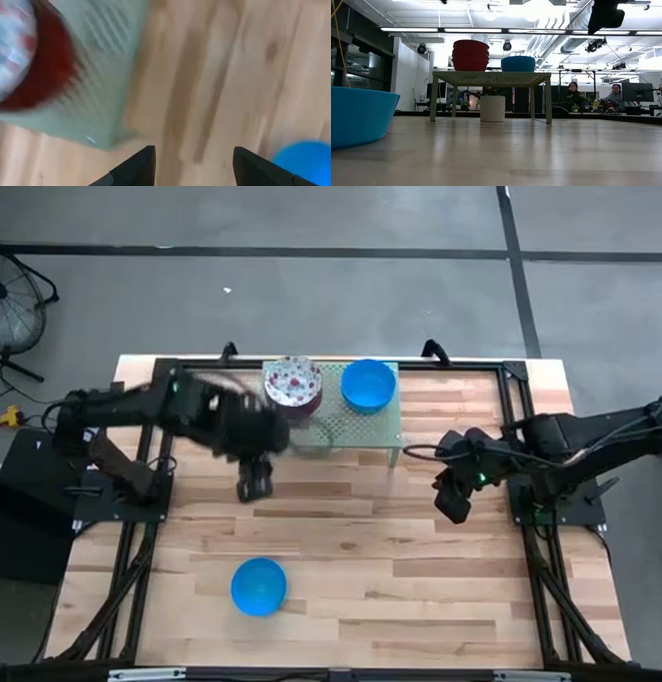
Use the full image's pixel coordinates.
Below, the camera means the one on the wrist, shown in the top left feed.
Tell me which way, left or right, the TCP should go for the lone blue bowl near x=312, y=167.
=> Right, as far as I can tell.
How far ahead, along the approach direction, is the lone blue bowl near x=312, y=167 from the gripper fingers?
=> About 0.212m.
